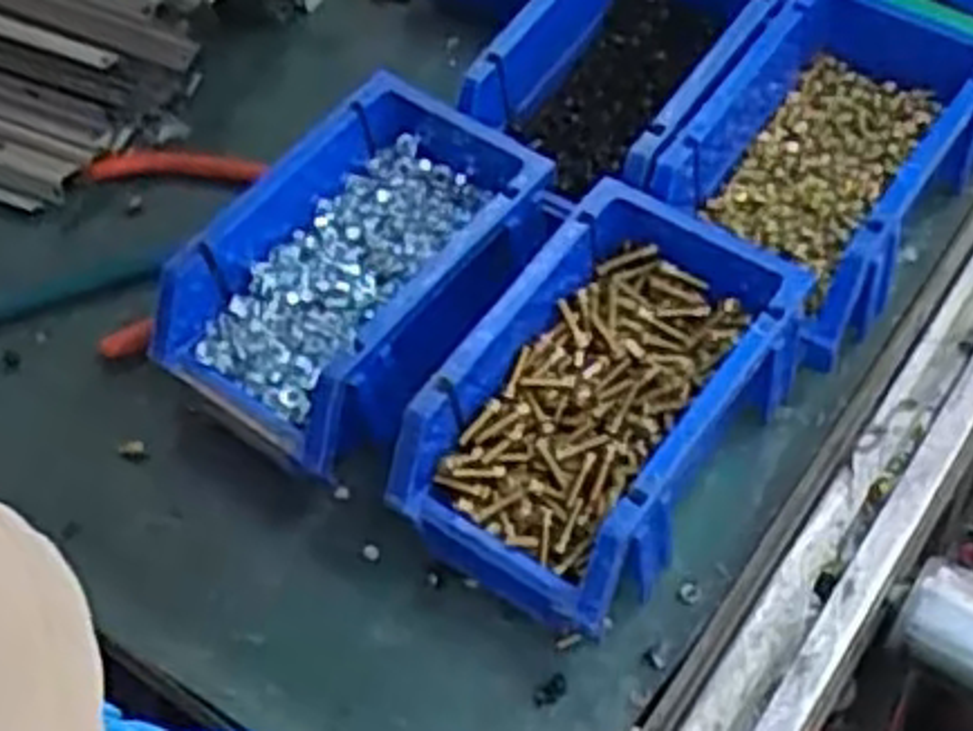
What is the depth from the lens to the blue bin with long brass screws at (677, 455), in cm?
52.0
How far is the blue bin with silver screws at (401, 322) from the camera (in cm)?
55.9
